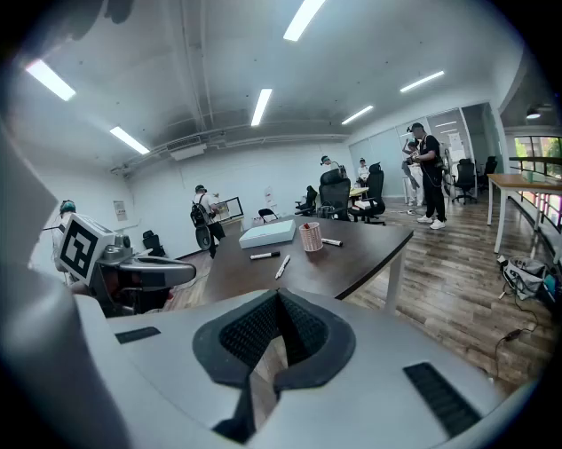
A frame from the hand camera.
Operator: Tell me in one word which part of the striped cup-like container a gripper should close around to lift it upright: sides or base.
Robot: Sides
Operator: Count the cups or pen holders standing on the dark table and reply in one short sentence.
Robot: There is one on the dark table.
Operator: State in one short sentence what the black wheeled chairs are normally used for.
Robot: They are normally used for sitting on, such as when working at a desk.
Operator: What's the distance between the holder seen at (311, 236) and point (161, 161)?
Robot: 4.95 m
